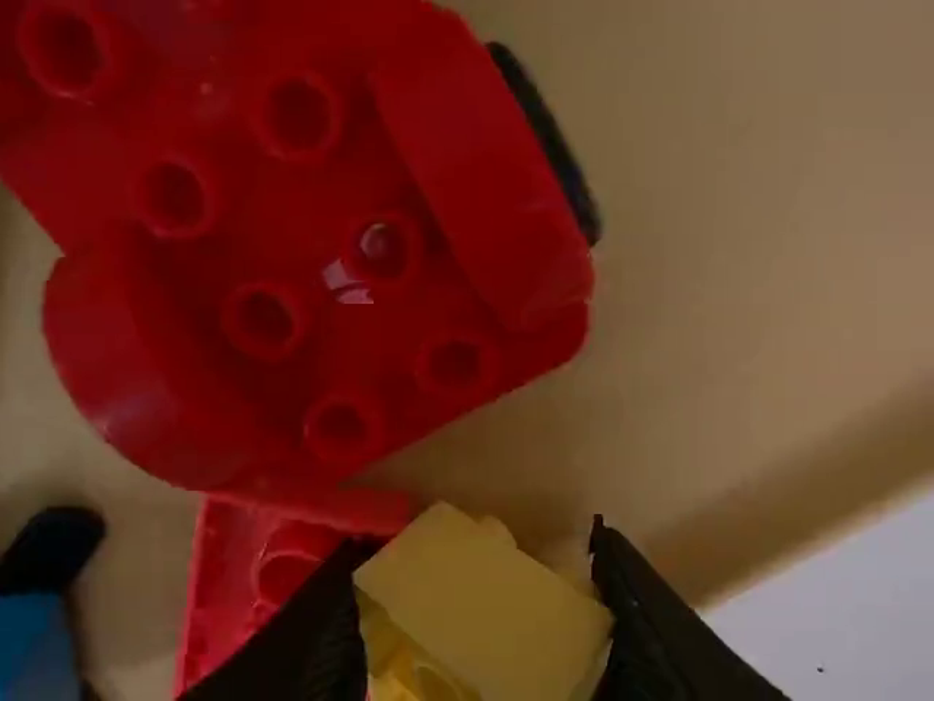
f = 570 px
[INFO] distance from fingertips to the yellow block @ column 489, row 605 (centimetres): 2.2
